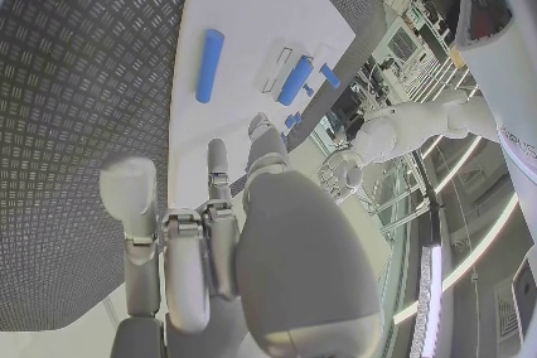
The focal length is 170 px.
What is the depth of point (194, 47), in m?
0.107
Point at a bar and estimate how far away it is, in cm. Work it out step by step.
Pixel: (212, 64)
Edge pixels: (202, 103), (215, 31)
Span in pixels = sqrt((215 - 202)**2 + (103 - 31)**2) = 73 px
True span ~ 5.0 cm
Depth = focal length * true span / span in pixels = 170 * 5.0 / 73 = 11.6 cm
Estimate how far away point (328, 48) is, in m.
0.242
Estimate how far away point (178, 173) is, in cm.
22.1
